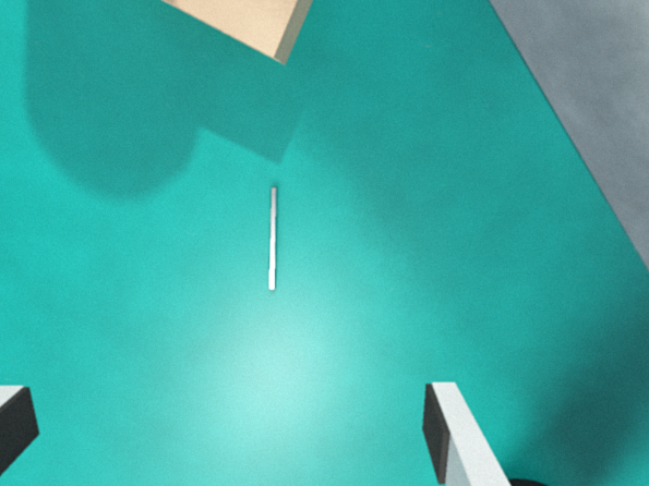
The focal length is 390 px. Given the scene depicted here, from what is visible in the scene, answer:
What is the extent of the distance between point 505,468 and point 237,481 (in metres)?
0.190

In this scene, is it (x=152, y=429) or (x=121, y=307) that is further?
(x=152, y=429)

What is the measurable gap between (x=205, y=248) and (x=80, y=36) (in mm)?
124

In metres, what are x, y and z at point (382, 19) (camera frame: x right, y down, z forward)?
(0.028, -0.111, 0.187)

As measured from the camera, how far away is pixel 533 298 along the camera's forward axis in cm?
23.4

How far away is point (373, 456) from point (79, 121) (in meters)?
0.277

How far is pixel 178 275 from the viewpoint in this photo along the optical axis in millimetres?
240

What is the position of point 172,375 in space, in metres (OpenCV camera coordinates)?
(-0.097, 0.085, 0.264)

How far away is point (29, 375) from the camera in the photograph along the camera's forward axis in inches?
10.59

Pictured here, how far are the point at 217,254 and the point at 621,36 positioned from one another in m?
0.419

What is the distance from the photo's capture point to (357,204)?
22.0 cm

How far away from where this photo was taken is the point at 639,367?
0.247 m

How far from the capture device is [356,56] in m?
0.194

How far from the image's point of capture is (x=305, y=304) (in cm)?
24.3

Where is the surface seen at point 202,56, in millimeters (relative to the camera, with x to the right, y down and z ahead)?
(-62, -95, 198)

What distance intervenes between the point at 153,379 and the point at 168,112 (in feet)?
0.557

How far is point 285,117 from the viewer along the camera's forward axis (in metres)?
0.206

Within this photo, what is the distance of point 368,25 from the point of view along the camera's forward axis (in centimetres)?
18.9

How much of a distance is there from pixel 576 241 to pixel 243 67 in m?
0.208
